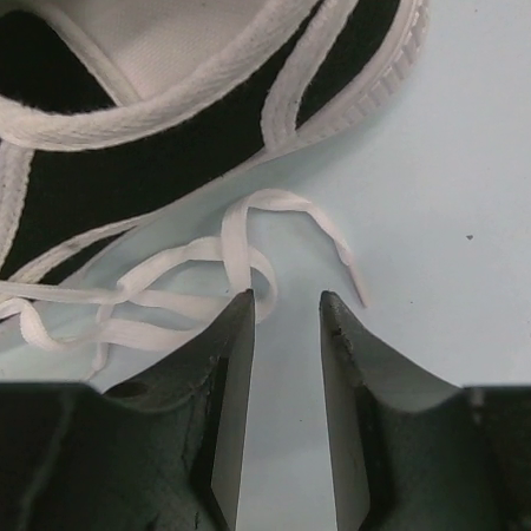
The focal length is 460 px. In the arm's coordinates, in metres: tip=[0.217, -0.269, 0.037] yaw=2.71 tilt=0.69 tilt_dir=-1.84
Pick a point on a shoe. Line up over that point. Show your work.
Shoe: at (84, 94)
Where the gripper would land: (296, 283)
Offset right in the picture ≈ -0.055 m
Offset up in the picture ≈ 0.065 m
Picture right, in the arm's axes = (cos(yaw), sin(yaw)) = (cos(2.71), sin(2.71)) = (-0.908, 0.418)
Picture up, in the arm's axes = (-sin(yaw), cos(yaw)) = (-0.418, -0.908)
Move = offset right × picture right + offset up × picture up = -0.055 × (-0.908, 0.418) + 0.065 × (-0.418, -0.908) = (0.023, -0.082) m
Target = tip + move = (0.217, -0.269) + (0.023, -0.082) = (0.240, -0.351) m
Length of the move = √(0.023² + (-0.082)²) = 0.085 m
Lined up to begin with (within 0.02 m)? 0.085 ≥ 0.02, so no
